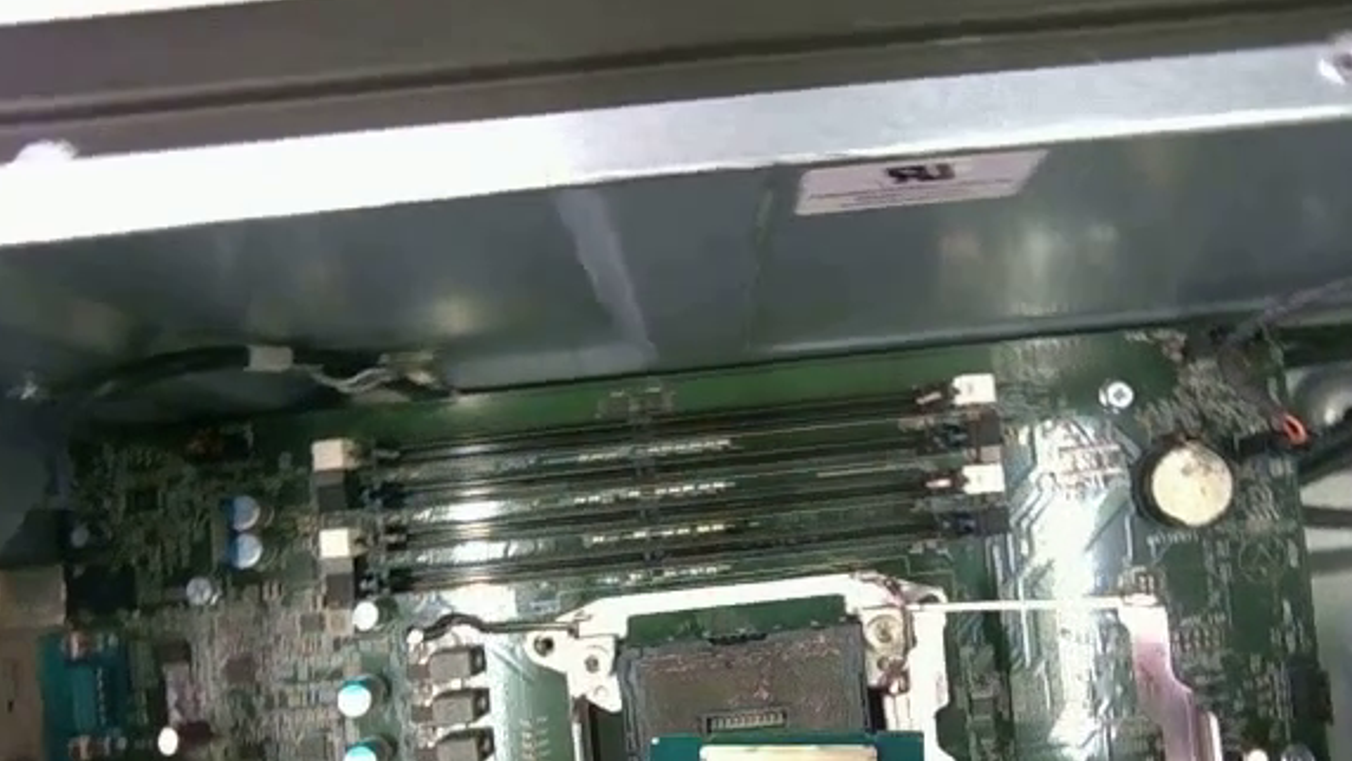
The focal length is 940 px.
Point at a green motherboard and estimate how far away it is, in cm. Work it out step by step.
Pixel: (1062, 532)
Opposite edges: (47, 744), (1312, 632)
Span in the image = √((1312 - 47)² + (744 - 632)²) = 1270 px
Physical span ≈ 30.7 cm
Distance = focal length × physical span / span in the image = 940 × 30.7 / 1270 = 22.7 cm
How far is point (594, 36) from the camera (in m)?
0.080
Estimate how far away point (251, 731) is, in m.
0.228
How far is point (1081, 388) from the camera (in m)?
0.233
